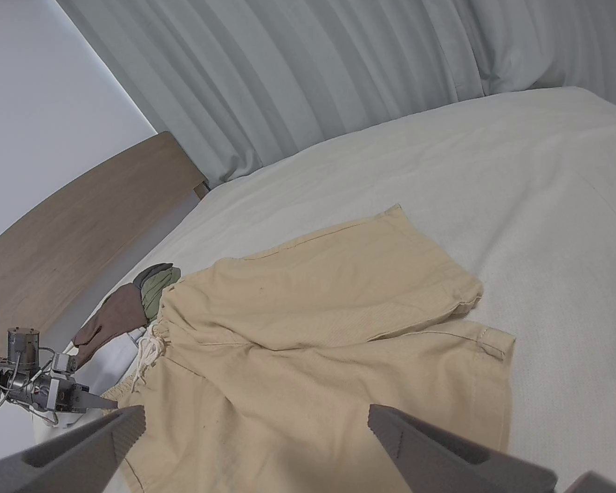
Is the point at <113, 103> or the point at <347, 266> the nearer one? Answer: the point at <347, 266>
Which object, the point at <105, 107> or the point at <219, 413>, has more distance to the camera? Answer: the point at <105, 107>
Depth to the point at <126, 223>, please. [centimeters] No need to be exact. Answer: 92 centimeters
I'd like the distance from the camera to the point at <180, 218>. [centimeters] No need to be exact. Answer: 119 centimeters
Estimate the distance between the camera and the point at <248, 168>. [centimeters] No need to be exact. Answer: 131 centimeters
